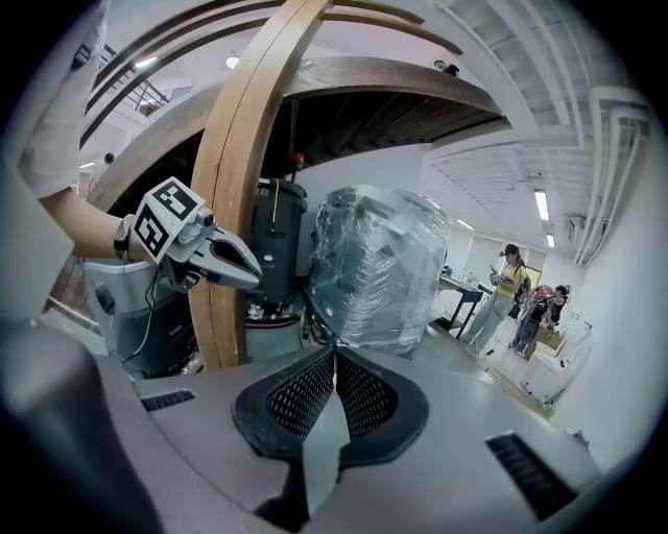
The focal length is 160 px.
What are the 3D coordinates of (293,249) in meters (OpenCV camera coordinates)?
(-0.296, -0.135, 1.082)

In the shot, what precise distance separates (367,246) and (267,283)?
0.74 m

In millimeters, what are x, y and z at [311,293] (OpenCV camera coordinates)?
(-161, 163, 1025)

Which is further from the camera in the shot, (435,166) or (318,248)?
(435,166)

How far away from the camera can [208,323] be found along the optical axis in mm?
415

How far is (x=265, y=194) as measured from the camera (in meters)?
0.86

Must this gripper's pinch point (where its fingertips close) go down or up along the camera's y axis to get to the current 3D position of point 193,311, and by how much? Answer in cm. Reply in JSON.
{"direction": "down", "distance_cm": 8.1}

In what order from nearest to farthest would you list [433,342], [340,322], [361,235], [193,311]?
[193,311] < [361,235] < [340,322] < [433,342]

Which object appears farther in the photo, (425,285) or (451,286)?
(451,286)

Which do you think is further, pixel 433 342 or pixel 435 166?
pixel 435 166

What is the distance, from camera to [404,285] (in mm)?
717

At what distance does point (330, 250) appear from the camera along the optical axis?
0.80 meters

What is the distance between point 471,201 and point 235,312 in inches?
205.16

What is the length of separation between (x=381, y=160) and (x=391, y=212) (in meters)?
1.68

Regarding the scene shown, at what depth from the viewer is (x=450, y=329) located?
1671 mm

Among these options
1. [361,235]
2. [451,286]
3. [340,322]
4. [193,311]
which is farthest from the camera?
[451,286]

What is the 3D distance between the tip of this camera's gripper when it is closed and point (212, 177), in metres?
0.47

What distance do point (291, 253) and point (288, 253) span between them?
3.0 cm

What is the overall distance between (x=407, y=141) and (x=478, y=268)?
228.09 inches

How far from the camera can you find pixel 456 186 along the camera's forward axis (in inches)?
115.49

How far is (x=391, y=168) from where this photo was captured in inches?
72.28

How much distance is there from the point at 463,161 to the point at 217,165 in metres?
3.14

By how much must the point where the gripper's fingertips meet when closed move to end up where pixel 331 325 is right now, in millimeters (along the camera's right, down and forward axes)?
(-18, 251, 706)

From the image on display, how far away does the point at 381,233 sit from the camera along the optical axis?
0.63 m

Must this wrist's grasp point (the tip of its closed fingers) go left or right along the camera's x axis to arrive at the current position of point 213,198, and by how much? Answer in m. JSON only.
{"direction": "left", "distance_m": 0.312}

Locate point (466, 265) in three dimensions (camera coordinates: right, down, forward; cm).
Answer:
(509.7, -14.0, 517.0)

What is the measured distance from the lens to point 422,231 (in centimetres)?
65.4
